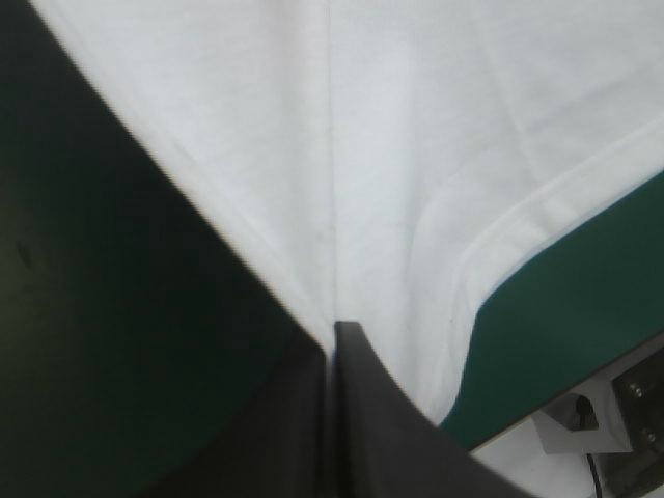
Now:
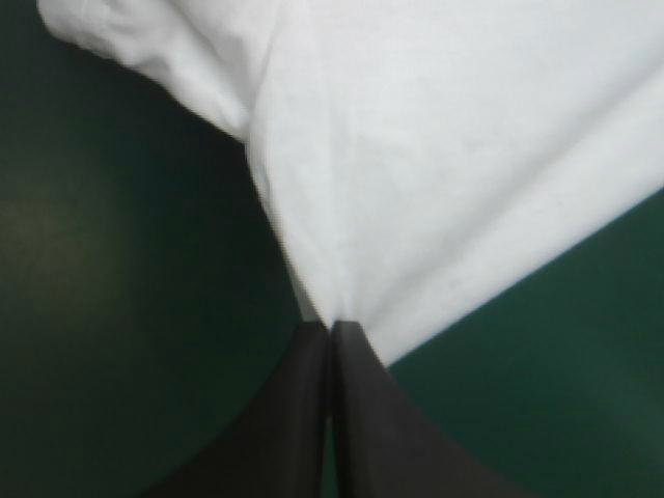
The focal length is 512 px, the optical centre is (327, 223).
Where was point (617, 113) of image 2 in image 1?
out of view
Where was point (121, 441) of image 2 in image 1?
out of view
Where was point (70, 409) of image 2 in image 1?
out of view
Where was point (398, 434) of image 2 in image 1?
on the gripper
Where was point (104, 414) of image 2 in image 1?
out of view
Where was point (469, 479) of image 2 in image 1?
on the gripper
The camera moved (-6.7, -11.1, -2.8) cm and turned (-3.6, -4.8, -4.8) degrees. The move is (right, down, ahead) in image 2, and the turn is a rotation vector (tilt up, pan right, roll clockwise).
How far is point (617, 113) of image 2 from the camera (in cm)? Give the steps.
Same point in image 1: out of view, so can't triangulate
Depth by eye ≈ 18.1 cm
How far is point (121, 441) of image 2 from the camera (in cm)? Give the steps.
Same point in image 1: out of view, so can't triangulate
Depth by eye ≈ 18.2 cm
